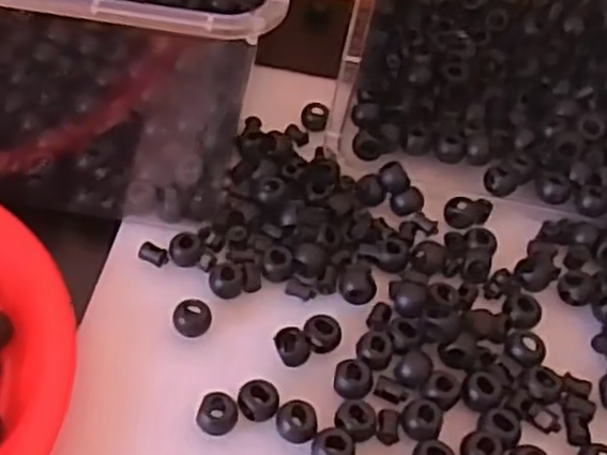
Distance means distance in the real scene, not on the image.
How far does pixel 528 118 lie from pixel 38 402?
0.318 meters

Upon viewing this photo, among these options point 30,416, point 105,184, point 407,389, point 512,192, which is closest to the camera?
point 30,416

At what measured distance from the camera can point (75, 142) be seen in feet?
1.334

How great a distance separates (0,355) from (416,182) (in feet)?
0.790

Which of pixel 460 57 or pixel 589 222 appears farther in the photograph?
pixel 460 57

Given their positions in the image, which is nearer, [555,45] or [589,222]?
[589,222]

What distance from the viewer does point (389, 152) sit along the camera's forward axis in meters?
0.448

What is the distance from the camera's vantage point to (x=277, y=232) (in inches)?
16.03

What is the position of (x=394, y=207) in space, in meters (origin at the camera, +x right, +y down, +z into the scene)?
(0.049, -0.011, 0.436)

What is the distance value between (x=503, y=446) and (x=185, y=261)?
0.166 m

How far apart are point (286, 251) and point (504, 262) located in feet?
0.399

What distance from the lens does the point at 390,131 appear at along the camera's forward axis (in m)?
0.450

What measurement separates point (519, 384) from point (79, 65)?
0.280 metres

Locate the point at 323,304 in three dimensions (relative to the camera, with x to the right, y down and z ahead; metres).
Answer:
(0.009, 0.037, 0.386)

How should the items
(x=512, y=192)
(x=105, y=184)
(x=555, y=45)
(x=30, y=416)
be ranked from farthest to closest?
(x=555, y=45) → (x=512, y=192) → (x=105, y=184) → (x=30, y=416)

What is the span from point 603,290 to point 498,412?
0.317 ft

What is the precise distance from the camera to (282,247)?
397mm

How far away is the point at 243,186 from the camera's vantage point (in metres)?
0.429

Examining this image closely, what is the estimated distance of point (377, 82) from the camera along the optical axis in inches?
18.79

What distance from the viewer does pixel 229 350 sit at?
1.200 ft

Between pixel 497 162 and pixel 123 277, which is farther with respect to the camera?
pixel 497 162

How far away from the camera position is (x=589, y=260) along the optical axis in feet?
1.407

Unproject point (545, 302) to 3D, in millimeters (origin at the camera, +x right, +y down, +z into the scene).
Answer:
(120, 37, 413)
